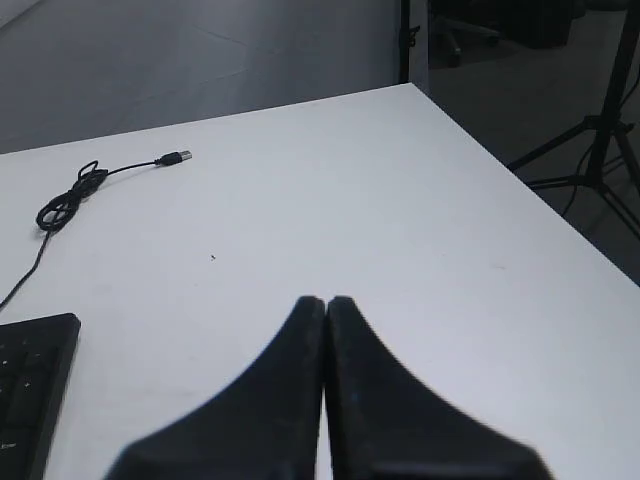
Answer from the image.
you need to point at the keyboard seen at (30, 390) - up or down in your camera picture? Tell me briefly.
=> Move down in the image.
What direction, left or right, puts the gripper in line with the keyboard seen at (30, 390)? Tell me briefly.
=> For the keyboard seen at (30, 390), it's left.
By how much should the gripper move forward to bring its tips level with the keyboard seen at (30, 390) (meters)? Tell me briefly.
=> Around 0.147 meters to go.
